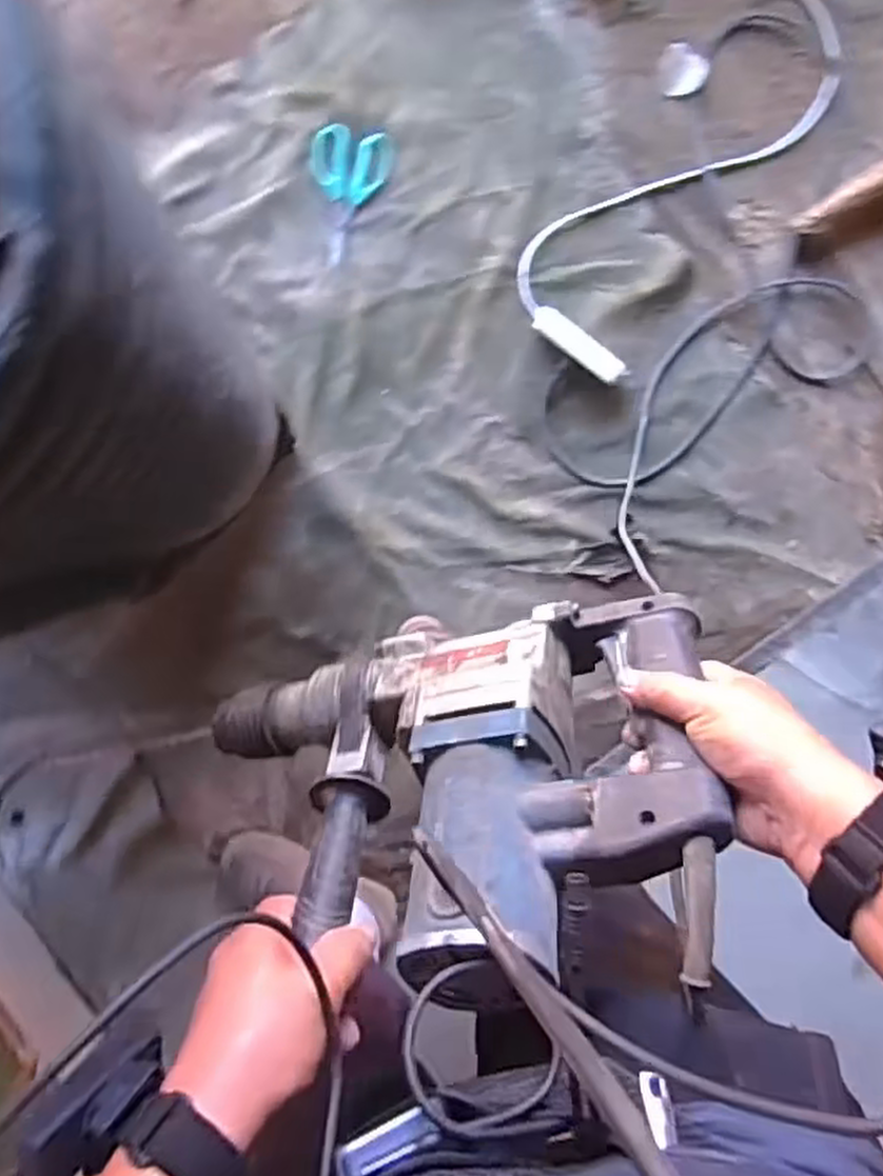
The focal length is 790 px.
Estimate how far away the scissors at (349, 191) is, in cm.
109.5
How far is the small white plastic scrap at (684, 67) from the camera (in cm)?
114.9
